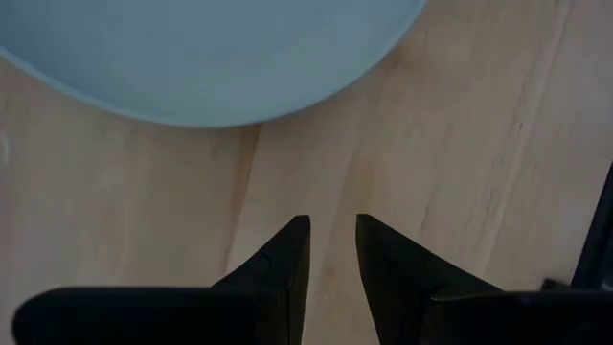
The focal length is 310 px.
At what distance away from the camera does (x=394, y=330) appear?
7.3cm

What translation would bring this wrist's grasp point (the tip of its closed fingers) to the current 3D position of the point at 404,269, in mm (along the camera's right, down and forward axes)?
(11, 1, -43)

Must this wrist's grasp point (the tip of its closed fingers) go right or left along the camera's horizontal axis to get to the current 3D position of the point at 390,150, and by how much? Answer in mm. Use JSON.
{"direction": "right", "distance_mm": 32}

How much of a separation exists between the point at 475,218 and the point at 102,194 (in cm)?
19.0

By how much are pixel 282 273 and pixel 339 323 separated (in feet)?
0.395

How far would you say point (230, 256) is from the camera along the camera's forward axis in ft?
0.498

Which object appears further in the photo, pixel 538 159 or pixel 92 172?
pixel 538 159

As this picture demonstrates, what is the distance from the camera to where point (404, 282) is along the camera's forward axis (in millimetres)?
67

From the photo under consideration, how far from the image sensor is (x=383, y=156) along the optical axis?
159mm

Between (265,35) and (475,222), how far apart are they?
0.148 metres

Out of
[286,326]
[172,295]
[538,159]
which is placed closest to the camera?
[172,295]

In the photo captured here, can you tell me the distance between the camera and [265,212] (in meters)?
0.152

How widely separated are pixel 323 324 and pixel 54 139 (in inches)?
6.09

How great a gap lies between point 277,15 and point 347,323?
0.159 m

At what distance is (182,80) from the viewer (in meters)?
0.132

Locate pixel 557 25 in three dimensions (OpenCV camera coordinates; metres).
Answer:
(0.136, -0.082, 0.168)

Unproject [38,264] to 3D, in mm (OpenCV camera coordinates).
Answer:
(-121, 40, 138)

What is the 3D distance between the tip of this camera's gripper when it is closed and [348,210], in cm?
5.1

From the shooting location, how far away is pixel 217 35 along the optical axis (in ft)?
0.453

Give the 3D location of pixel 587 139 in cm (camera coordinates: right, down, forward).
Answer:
(16.3, -2.1, 18.0)

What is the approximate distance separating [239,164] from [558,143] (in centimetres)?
18.0

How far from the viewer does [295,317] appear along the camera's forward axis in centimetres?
7.2

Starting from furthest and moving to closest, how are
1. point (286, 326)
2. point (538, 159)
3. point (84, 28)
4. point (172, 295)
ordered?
point (538, 159), point (84, 28), point (286, 326), point (172, 295)

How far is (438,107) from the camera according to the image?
0.161 metres

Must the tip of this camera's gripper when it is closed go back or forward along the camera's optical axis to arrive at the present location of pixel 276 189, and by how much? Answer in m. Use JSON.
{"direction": "forward", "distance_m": 0.042}

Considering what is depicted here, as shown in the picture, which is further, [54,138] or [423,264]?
[54,138]

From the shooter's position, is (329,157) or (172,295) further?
(329,157)
